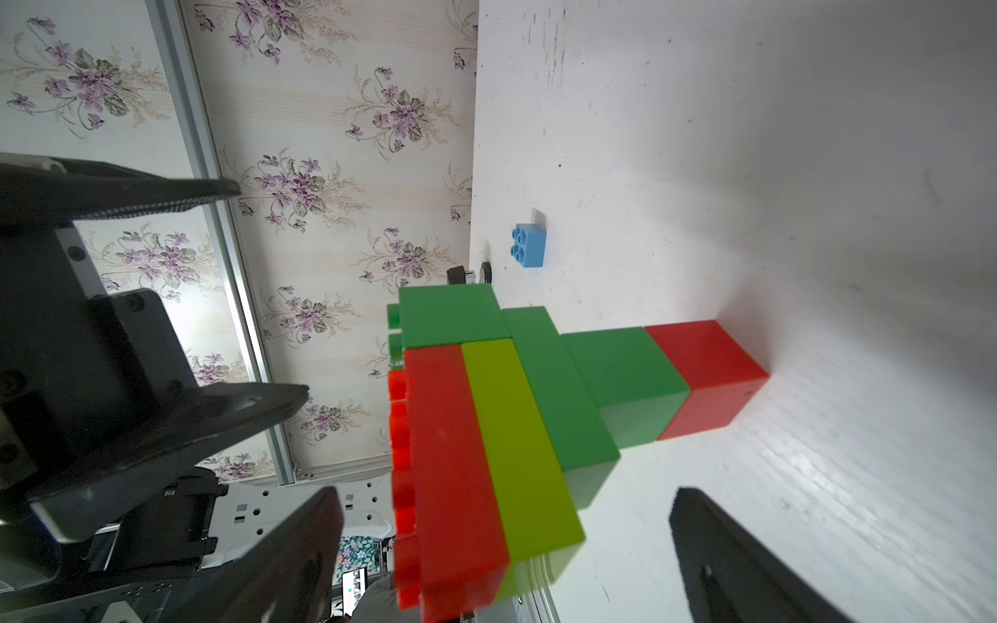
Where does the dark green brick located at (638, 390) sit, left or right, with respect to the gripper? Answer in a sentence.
In the photo, the dark green brick located at (638, 390) is found to the right of the gripper.
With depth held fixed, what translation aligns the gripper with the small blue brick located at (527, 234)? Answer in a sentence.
For the TCP to aim directly at the small blue brick located at (527, 234), the required in-plane correction is 0.8 inches right and 0.1 inches up.
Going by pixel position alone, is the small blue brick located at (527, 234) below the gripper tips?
No.
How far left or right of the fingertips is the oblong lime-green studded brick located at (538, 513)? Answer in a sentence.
To line the gripper up with the oblong lime-green studded brick located at (538, 513), it needs to move 0.3 inches right.
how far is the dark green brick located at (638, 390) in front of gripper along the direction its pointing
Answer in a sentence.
Moving straight along its axis, the tool tip reaches the level of the dark green brick located at (638, 390) after 1.3 inches.
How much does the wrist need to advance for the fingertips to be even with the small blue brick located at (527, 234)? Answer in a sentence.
Depth-wise, along the approach, the small blue brick located at (527, 234) lies in front of the fingers by 9.8 inches.
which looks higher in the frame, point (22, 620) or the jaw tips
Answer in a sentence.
In the frame, the jaw tips appear higher than point (22, 620).
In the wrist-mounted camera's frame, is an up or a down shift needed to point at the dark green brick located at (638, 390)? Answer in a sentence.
Per the wrist feed, pointing the jaws at the dark green brick located at (638, 390) needs a move up.
